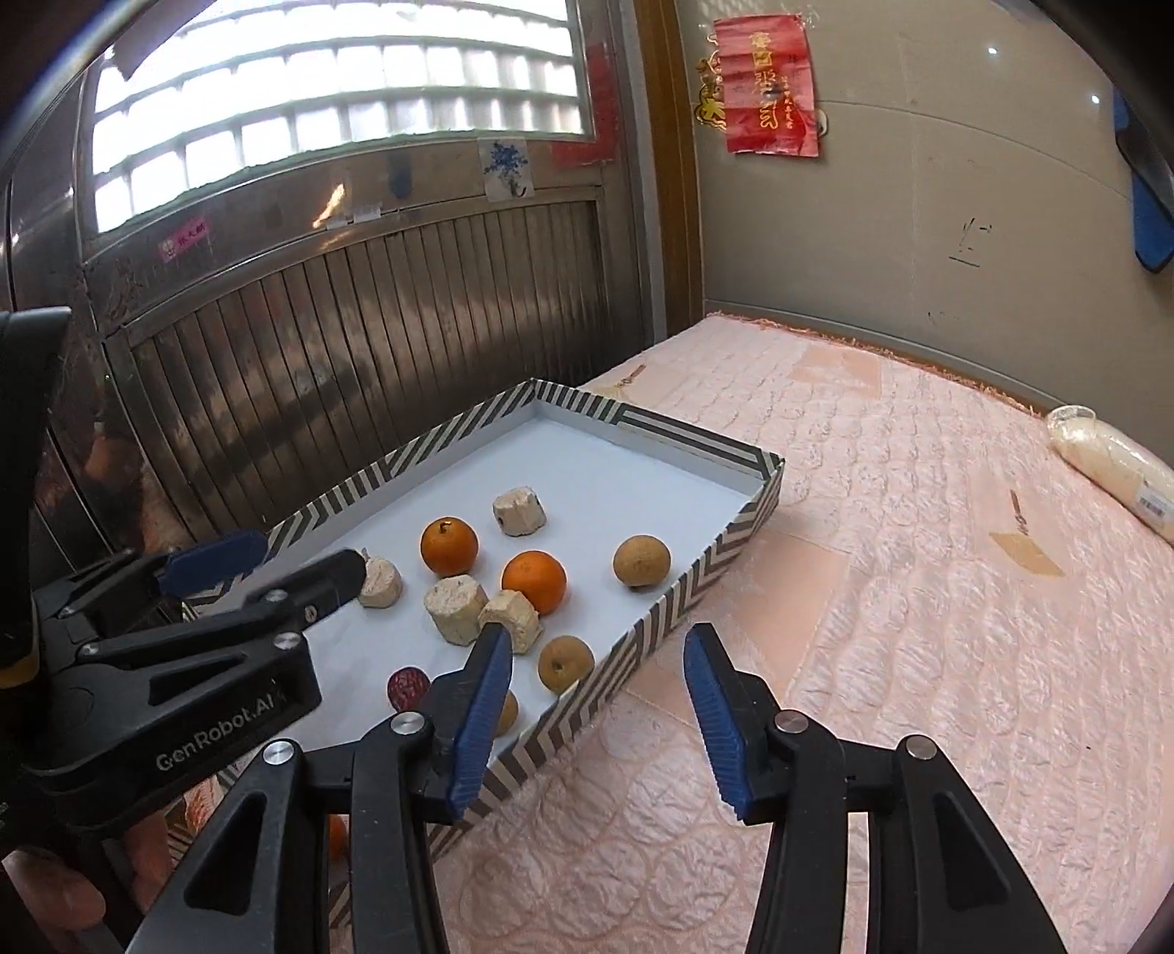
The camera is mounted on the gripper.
Say someone nudges the pink quilted cover at (935, 577) straight away from the middle of the picture. Would it slide right or left?
[A] left
[B] right
B

If this photo were flipped vertically, which side would the pink quilted cover at (935, 577) be on, left or right?
[A] left
[B] right
B

